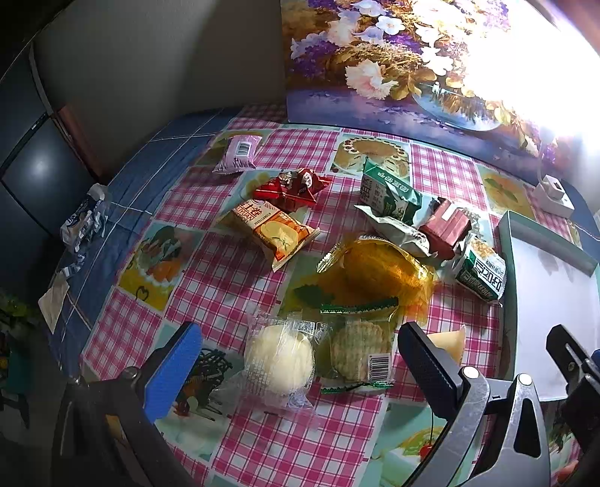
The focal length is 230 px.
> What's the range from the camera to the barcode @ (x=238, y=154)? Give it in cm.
Around 30.5 centimeters.
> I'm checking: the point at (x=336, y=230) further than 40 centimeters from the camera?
No.
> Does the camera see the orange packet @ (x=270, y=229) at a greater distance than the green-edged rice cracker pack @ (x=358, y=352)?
Yes.
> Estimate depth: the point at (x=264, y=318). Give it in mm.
It's roughly 218 millimeters from the lens.
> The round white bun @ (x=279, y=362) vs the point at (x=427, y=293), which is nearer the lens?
The round white bun @ (x=279, y=362) is the nearer one.
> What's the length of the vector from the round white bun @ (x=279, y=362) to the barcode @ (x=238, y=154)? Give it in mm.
Somewhere around 283 millimeters.
